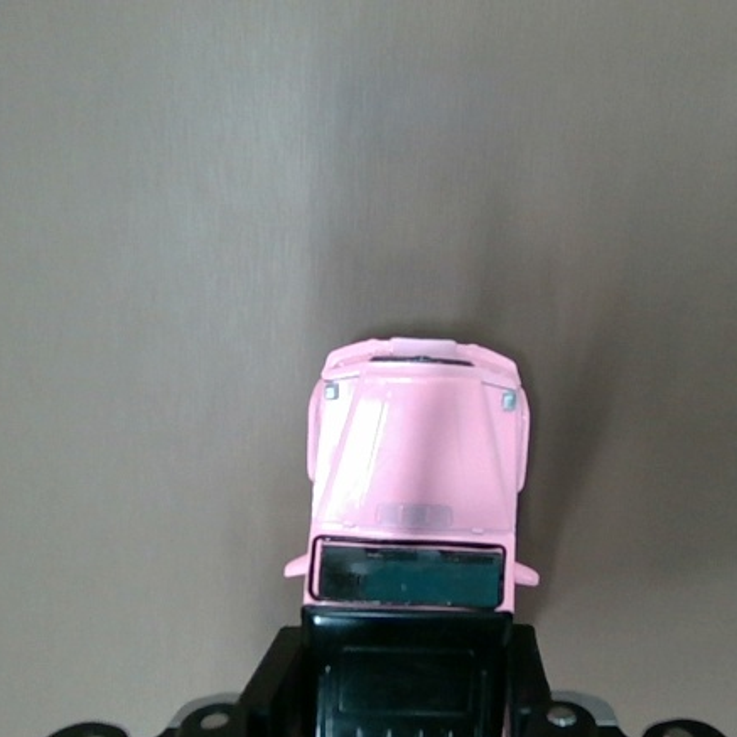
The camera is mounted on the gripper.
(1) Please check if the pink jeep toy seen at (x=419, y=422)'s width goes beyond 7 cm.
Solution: no
